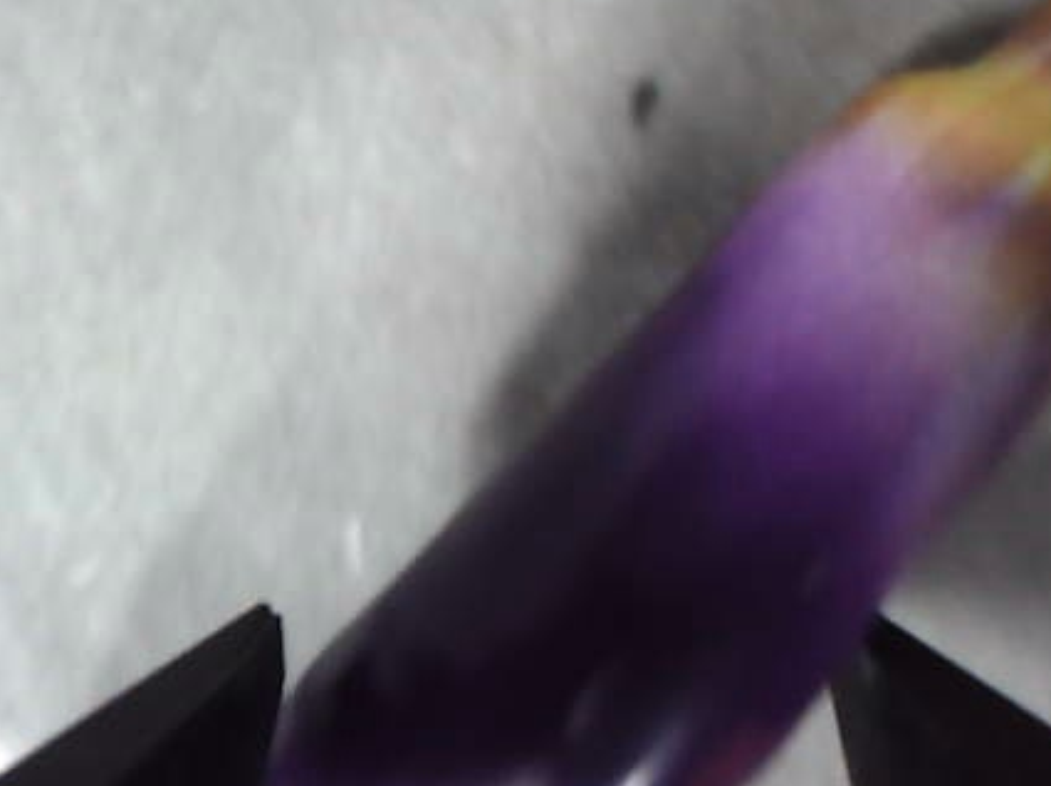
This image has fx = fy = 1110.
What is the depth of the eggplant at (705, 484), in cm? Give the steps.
Real span ≈ 3.3 cm
Edges: (586, 384), (868, 620)
Span in pixels = √((868 − 586)² + (620 − 384)²) = 368 px
Depth = focal length × real span ÷ span in pixels = 1110 × 3.3 ÷ 368 = 10.0 cm
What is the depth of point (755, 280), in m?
0.10
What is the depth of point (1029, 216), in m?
0.10
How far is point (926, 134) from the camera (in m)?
0.10
